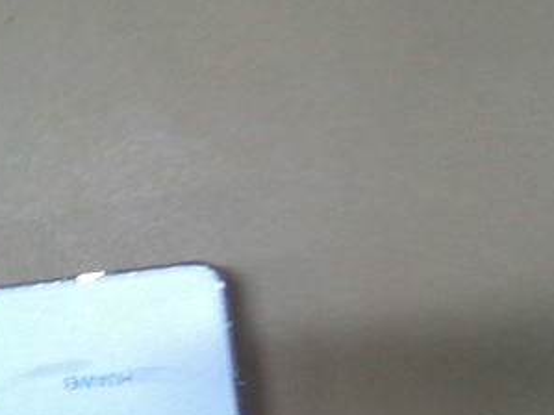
- Range to the spot at [341, 258]? Answer in centimeters. A rough figure will do.
- around 21cm
- Tell me how far into the scene the spot at [538, 121] sits, measured from the camera. Answer in centimeters. A rough figure will do.
- around 21cm
- How far is the spot at [136, 302] from where the picture was taken? Answer in centimeters. A rough figure will do.
- around 20cm
- Work out how far the spot at [388, 341] is from the camera's viewpoint. Answer in centimeters. A rough figure will do.
- around 21cm
